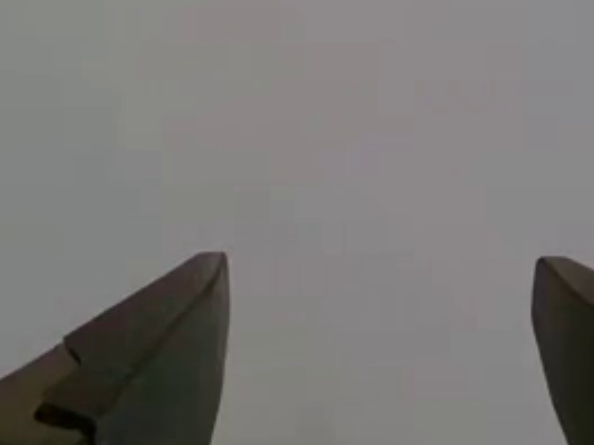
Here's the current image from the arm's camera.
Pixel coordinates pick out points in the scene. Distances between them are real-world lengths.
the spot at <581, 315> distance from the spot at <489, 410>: 19 centimetres.
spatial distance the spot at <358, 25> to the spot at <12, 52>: 13 centimetres.
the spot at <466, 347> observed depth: 27 centimetres.
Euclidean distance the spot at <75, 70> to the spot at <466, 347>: 18 centimetres.
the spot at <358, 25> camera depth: 28 centimetres.
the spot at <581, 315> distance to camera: 9 centimetres.
